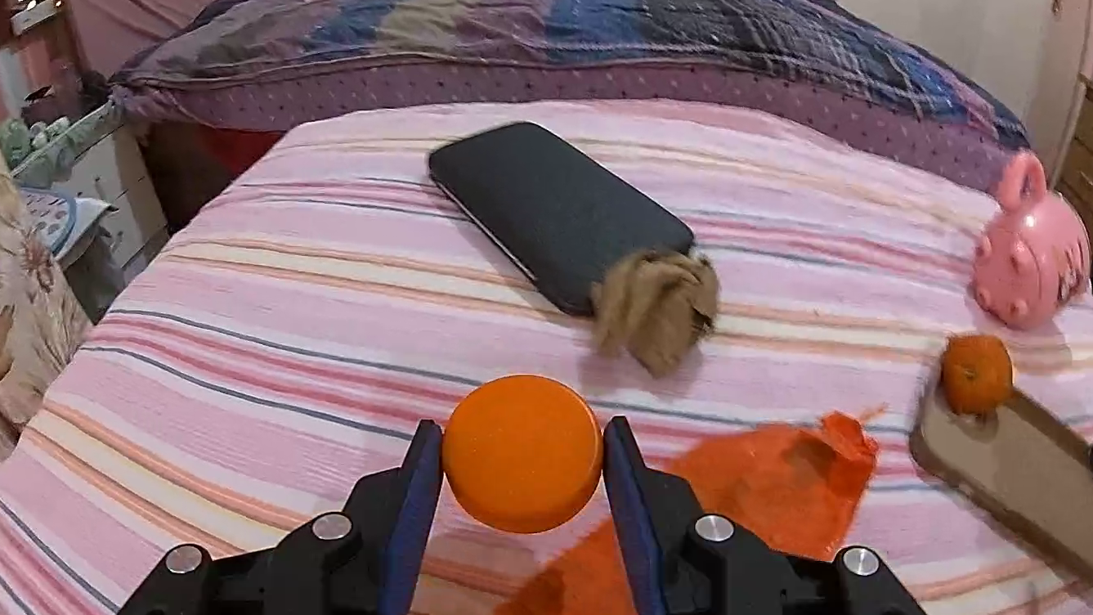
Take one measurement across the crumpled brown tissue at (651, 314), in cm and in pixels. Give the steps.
Real span ≈ 4.5 cm
Edges: (595, 314), (716, 314)
Span in pixels = 716 − 595 = 121 px
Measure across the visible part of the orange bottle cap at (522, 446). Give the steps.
Real span ≈ 3.9 cm
Edges: (522, 374), (522, 534)
Span in pixels = 534 − 374 = 160 px
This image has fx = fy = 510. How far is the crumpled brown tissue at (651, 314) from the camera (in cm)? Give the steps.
Distance from the camera = focal length × real span ÷ span in pixels = 510 × 4.5 ÷ 121 = 19.0 cm
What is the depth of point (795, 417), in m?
0.170
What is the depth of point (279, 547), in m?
0.067
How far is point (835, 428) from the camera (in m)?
0.149
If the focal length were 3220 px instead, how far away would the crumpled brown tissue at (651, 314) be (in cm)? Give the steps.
Distance from the camera = focal length × real span ÷ span in pixels = 3220 × 4.5 ÷ 121 = 119.8 cm
